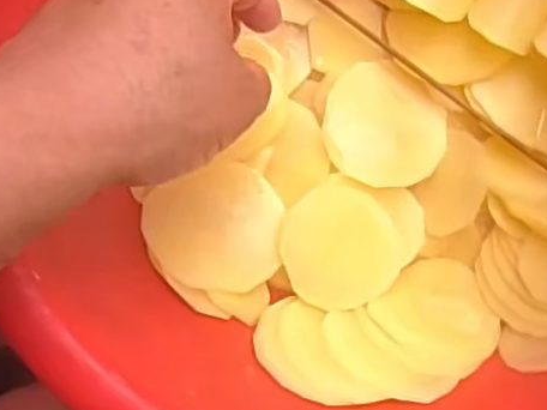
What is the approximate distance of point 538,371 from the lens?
34.1 centimetres

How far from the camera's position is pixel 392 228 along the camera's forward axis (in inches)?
14.74

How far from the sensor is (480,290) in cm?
37.7

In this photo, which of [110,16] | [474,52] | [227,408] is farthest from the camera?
[474,52]

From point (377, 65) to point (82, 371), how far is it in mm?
191

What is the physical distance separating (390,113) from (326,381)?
0.425ft

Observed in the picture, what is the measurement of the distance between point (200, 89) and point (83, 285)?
0.108 m

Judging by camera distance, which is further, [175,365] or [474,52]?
[474,52]

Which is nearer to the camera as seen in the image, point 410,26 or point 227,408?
point 227,408

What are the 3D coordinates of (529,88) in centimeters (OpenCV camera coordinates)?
(11.9, -5.4, 35.8)

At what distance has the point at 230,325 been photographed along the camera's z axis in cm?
36.3

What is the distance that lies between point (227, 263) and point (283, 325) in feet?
0.127

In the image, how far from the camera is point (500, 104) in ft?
1.190

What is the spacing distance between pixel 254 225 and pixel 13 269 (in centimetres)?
11.6

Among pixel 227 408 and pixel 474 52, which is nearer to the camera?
pixel 227 408

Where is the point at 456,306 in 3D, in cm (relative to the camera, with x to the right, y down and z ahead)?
(8.7, 4.9, 37.2)

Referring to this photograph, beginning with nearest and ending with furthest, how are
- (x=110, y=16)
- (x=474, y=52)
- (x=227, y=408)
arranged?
(x=110, y=16), (x=227, y=408), (x=474, y=52)

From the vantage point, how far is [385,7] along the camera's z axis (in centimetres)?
38.0

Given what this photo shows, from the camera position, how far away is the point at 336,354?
35.4cm

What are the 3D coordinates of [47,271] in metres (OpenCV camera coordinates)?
(-0.085, 0.025, 0.310)

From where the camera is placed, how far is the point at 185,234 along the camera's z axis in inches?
14.47

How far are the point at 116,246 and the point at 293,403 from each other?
0.101 metres

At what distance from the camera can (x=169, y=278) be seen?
1.172ft
